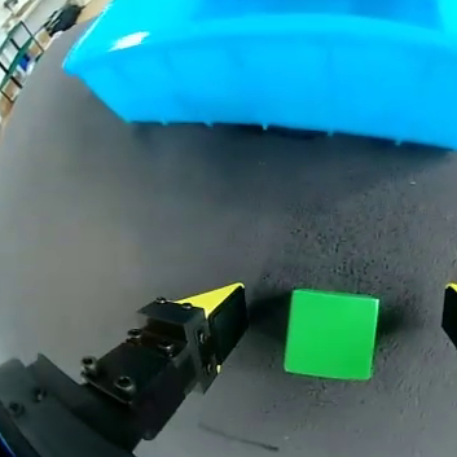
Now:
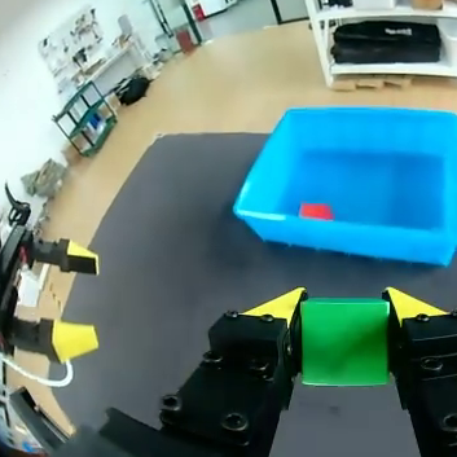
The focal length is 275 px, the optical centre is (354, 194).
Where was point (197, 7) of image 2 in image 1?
out of view
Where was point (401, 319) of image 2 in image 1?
on the gripper
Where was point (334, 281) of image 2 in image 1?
[236, 186]
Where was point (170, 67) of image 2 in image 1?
out of view
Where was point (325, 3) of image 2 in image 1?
out of view
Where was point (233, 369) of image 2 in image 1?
on the gripper
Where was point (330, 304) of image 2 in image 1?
moved
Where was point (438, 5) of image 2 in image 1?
out of view
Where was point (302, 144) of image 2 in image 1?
out of view
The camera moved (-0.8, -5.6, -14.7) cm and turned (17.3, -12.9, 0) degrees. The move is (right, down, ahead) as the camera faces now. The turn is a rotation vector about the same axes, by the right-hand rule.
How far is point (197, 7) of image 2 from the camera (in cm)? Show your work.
Match in image 1: out of view, so can't triangulate
Depth by eye ~ 279.5 cm
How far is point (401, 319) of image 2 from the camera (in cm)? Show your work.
Match in image 1: it moves with the camera, so can't triangulate
Depth by eye ~ 9.3 cm
